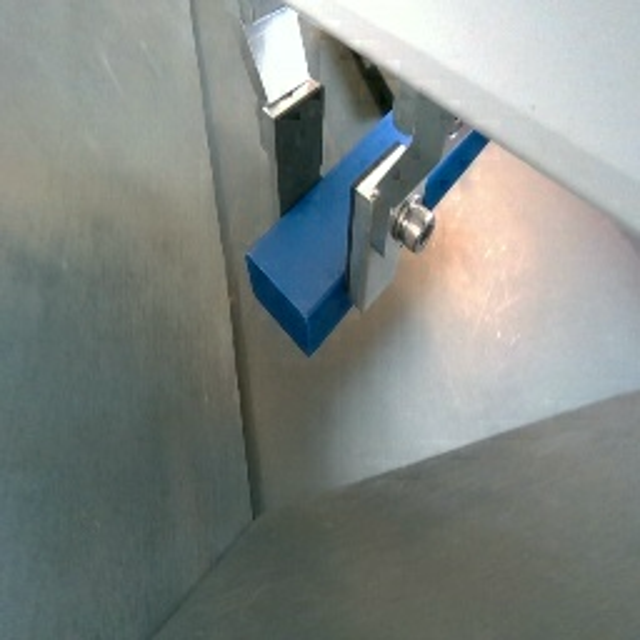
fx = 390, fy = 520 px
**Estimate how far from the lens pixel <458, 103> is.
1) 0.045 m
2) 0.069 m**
2)

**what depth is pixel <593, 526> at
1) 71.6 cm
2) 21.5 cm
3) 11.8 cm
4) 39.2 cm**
3)

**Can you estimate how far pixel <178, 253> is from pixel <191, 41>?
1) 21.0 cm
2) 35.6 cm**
1)

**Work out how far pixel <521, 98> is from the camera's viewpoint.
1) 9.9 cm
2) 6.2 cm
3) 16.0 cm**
2)

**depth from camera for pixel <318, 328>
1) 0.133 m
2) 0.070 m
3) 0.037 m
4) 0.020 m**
1)

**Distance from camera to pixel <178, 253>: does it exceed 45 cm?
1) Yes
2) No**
2)

